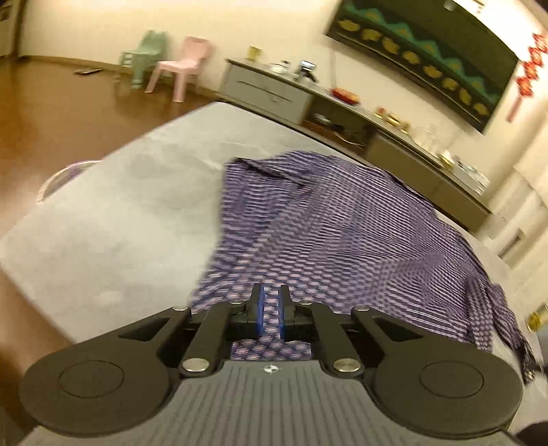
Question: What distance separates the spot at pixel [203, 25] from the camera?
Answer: 1663 mm

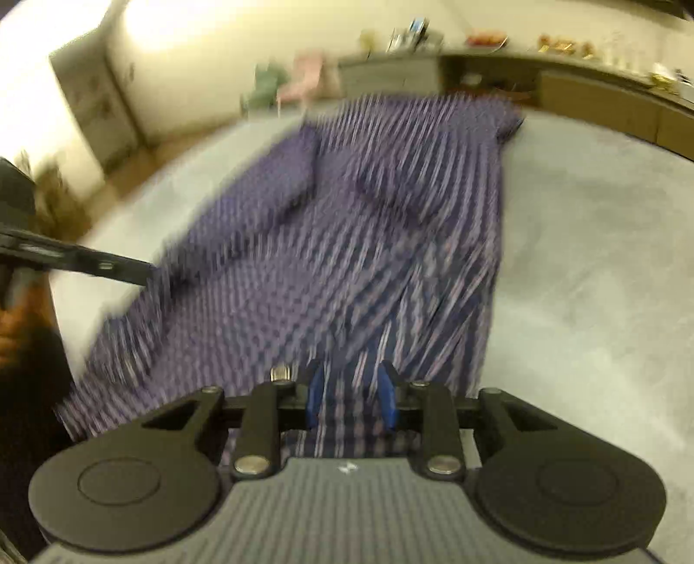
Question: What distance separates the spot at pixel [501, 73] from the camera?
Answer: 1295 mm

